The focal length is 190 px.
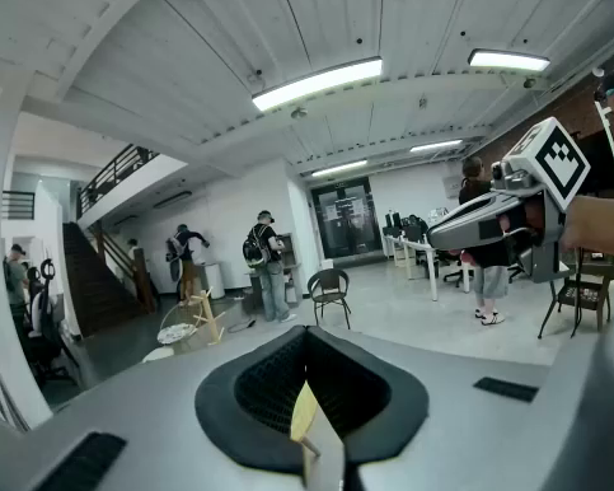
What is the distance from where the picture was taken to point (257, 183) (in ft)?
11.918

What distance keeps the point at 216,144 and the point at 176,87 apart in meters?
1.113

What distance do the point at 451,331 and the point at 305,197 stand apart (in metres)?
4.209

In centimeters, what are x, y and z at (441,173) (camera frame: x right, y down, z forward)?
(405.1, -209.4, 483.0)

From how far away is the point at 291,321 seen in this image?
275.5 centimetres

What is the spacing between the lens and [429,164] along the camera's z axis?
15.959ft

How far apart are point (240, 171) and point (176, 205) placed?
1.984 metres

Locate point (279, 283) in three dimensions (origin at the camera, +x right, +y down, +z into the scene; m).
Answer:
(-0.404, 0.549, 2.749)

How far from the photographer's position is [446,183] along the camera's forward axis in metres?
4.838

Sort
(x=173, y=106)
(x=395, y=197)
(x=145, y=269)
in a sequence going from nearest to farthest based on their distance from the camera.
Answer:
(x=173, y=106) → (x=145, y=269) → (x=395, y=197)

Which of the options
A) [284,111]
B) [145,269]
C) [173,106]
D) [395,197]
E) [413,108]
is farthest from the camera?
[395,197]

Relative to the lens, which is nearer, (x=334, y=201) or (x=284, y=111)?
(x=284, y=111)

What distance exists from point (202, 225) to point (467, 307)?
4901 mm

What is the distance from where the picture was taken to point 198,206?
3.946 meters

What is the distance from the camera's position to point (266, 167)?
3563 mm

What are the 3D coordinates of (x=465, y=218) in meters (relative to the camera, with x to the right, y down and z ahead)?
(0.166, -0.026, 0.166)

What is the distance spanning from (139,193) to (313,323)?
396.5 cm

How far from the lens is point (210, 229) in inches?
155.12

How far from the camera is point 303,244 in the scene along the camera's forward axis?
3893 mm

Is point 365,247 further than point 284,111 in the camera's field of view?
Yes

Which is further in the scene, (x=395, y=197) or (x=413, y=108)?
(x=395, y=197)

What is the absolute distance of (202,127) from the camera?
2.106m

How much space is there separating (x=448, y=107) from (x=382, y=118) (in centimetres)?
130.1
